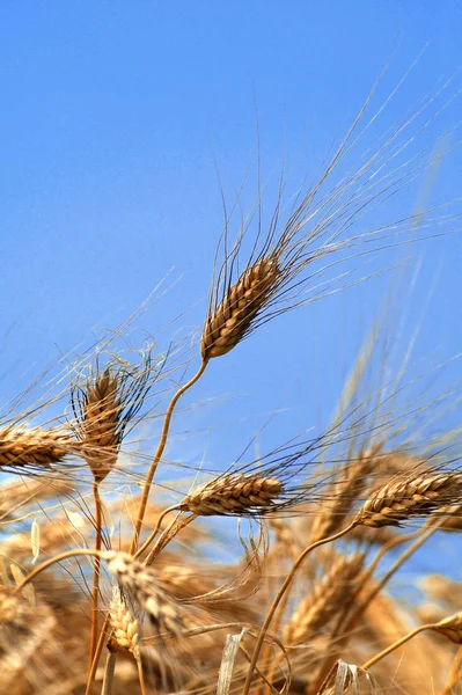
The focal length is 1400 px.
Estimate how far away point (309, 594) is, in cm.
81.4
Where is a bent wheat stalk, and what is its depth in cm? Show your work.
Position in the image: (160, 455)
Edges: (130, 550), (204, 360)
Size in pixels = sqrt((204 - 130)^2 + (550 - 360)^2) = 204 px
True size: about 10.5 cm
Depth = focal length * true size / size in pixels = 1400 * 10.5 / 204 = 72.1 cm
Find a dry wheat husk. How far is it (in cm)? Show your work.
Position in the image: (101, 424)
Edges: (99, 481), (104, 370)
Size in pixels = sqrt((104 - 99)^2 + (481 - 370)^2) = 111 px
True size: about 6.0 cm
Depth = focal length * true size / size in pixels = 1400 * 6.0 / 111 = 75.7 cm
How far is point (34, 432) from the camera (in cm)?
68.9
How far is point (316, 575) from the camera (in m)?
0.836
